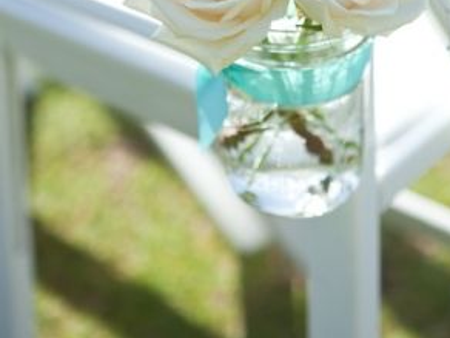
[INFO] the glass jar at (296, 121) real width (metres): 0.074
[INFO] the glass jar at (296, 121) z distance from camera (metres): 1.250
